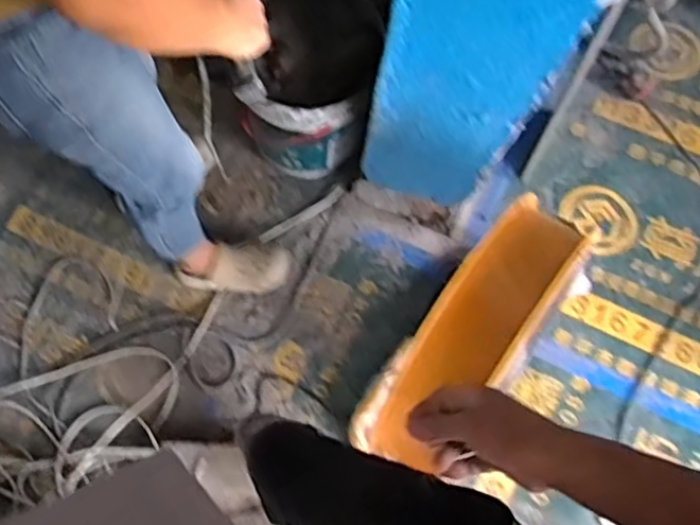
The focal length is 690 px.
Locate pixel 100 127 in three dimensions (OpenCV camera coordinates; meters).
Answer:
(-0.333, -0.179, 0.870)

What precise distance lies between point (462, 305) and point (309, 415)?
0.501m

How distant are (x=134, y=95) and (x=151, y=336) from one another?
0.733 m

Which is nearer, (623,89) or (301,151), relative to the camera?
(301,151)

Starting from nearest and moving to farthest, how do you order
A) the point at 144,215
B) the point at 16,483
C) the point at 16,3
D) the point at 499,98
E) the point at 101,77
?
the point at 16,3 → the point at 101,77 → the point at 499,98 → the point at 144,215 → the point at 16,483

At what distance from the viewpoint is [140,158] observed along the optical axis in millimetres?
978

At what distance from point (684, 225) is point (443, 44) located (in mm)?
1001

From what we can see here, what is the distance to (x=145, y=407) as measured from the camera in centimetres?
144.9

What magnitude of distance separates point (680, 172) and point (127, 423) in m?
1.386

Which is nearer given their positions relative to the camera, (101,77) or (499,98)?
(101,77)

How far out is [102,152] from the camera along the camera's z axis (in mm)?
907

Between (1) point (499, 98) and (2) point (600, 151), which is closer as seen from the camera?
(1) point (499, 98)

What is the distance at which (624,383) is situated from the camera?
61.73 inches

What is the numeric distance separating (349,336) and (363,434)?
0.734 feet

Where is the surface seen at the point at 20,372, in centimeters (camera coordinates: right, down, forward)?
(-73.8, 24.6, 146.0)

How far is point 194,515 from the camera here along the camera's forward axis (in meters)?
0.846

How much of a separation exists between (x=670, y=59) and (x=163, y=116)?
1322 millimetres

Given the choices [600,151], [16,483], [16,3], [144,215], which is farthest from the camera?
[600,151]

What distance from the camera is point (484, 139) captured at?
1.163 m

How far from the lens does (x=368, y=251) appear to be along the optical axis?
1.608 meters

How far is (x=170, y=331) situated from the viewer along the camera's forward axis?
1519 mm

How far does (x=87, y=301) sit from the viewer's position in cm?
151.8

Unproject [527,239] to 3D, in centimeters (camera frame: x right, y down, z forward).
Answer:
(28.7, -4.1, 119.3)
